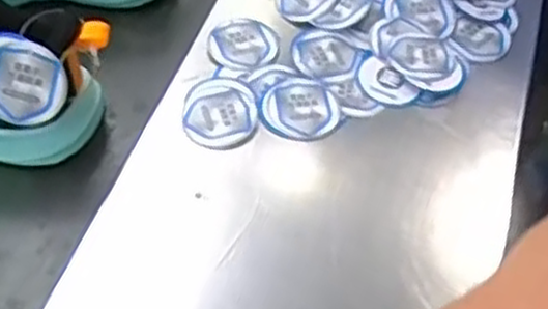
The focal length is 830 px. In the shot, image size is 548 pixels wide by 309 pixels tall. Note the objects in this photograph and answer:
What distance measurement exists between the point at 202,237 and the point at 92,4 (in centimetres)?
22.7

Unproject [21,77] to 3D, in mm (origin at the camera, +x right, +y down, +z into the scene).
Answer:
(-145, -44, 475)

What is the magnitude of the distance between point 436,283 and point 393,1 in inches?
8.73

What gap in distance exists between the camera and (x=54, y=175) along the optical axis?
53.1 cm

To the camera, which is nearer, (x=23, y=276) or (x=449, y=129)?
(x=23, y=276)

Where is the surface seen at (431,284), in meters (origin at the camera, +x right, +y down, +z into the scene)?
(0.092, 0.076, 0.484)

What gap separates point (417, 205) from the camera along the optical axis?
0.510 metres

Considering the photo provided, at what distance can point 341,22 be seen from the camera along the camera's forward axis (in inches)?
23.06

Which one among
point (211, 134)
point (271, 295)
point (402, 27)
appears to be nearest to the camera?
point (271, 295)

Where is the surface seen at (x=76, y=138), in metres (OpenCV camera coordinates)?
(-0.124, -0.010, 0.521)

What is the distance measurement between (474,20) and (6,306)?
1.223ft

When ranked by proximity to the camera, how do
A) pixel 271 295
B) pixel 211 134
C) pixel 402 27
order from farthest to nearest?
pixel 402 27 → pixel 211 134 → pixel 271 295

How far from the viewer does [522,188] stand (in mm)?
1103

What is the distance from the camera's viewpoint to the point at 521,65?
59.3 cm

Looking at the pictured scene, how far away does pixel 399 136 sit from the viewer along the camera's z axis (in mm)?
541

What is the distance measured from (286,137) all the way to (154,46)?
13.8 centimetres

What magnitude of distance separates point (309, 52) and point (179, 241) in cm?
17.0

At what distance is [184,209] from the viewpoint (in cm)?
49.7

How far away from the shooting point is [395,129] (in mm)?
544

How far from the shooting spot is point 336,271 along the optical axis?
0.479m

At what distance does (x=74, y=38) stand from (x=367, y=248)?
0.689 ft

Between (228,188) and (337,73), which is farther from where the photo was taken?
(337,73)
